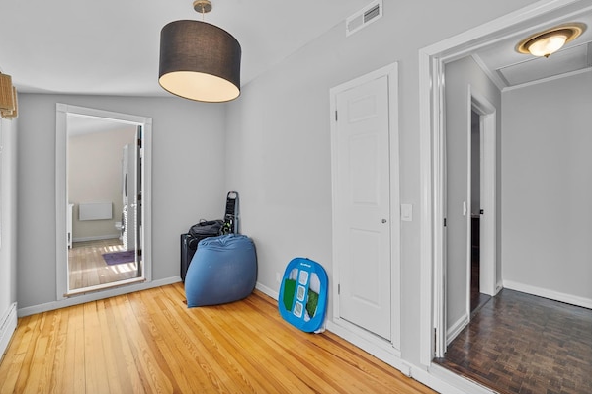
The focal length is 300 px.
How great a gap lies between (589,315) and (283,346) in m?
2.90

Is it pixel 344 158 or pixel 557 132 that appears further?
pixel 557 132

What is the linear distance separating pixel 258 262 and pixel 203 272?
0.72 metres

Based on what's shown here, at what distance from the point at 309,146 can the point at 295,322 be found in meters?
1.62

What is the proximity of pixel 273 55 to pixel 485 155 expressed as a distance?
258cm

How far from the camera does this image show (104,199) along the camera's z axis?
278 inches

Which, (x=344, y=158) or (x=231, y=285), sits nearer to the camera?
(x=344, y=158)

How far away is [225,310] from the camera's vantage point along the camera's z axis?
3.08 meters

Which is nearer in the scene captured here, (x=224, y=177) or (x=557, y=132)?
(x=557, y=132)

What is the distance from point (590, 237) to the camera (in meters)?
2.99

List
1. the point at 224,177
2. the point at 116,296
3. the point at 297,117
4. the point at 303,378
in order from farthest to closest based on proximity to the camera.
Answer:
1. the point at 224,177
2. the point at 116,296
3. the point at 297,117
4. the point at 303,378

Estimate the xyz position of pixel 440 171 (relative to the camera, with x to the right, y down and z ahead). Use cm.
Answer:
(92, -16, 189)

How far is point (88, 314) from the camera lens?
303 cm

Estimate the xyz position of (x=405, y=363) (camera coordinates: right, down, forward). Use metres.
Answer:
(0.73, 1.11, 1.99)

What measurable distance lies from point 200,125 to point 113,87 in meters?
1.12

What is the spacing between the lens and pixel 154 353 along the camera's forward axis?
2302 millimetres

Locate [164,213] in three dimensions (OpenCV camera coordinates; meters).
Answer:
(-1.70, 0.22, 3.89)

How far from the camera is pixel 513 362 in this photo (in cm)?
206

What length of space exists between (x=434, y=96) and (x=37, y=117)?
12.3 ft

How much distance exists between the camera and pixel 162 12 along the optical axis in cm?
203

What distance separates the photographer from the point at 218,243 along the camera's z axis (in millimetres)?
3318

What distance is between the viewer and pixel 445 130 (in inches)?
83.5

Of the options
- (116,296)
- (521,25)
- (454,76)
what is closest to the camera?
(521,25)
